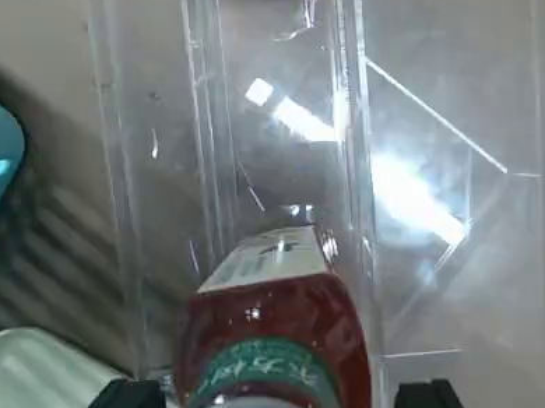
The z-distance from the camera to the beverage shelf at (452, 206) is 14.1 inches.
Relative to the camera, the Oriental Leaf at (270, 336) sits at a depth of 5.9 inches.
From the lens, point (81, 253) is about 15.0 inches away.
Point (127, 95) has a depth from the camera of 14.5 inches.
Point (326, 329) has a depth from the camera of 6.2 inches.
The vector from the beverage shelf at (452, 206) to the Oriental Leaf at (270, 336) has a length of 9.7 inches.
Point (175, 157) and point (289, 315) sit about 9.1 inches from each other.
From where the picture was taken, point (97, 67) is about 14.5 inches away.
